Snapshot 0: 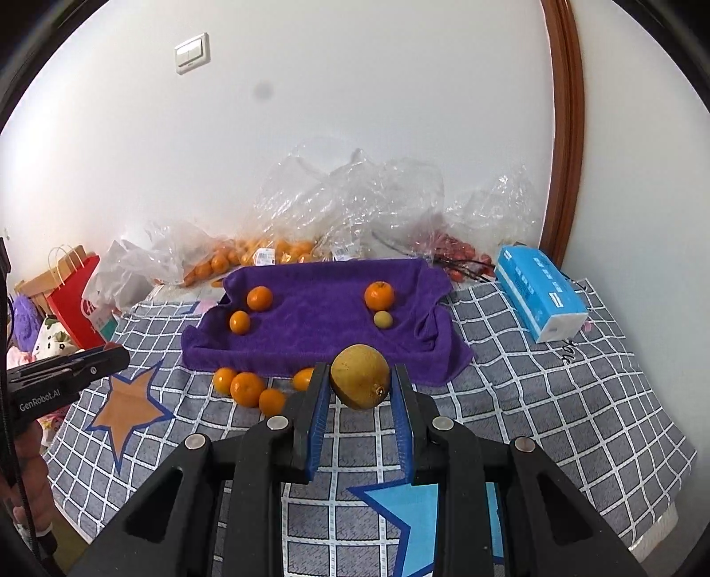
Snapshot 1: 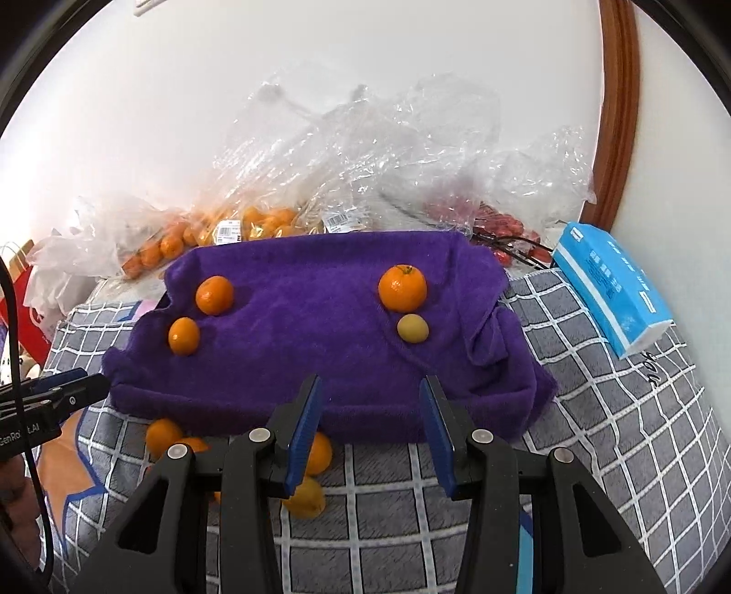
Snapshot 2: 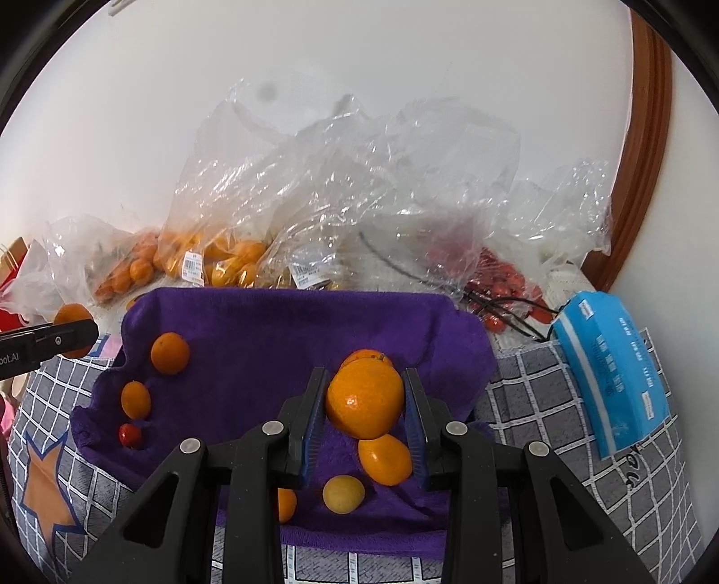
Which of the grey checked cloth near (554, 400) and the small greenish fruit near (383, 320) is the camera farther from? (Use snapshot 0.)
the small greenish fruit
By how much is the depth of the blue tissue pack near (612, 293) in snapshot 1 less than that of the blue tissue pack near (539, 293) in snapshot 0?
10.4 centimeters
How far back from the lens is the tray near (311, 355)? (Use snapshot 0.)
around 29.9 centimeters
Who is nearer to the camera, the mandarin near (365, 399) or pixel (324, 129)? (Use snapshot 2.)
the mandarin near (365, 399)
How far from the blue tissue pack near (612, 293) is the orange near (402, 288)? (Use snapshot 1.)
around 21.4 centimeters
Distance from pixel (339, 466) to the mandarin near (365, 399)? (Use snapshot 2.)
around 11.3 centimeters
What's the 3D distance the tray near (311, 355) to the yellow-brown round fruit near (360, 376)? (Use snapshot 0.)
around 20.1 centimeters
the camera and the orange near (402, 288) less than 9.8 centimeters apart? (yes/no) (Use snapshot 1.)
no
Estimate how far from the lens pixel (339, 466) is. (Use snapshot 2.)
around 17.3 centimeters
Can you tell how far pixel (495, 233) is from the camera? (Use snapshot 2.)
around 31.1 centimeters
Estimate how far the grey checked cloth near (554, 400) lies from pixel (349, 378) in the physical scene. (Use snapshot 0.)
around 27.5 centimeters
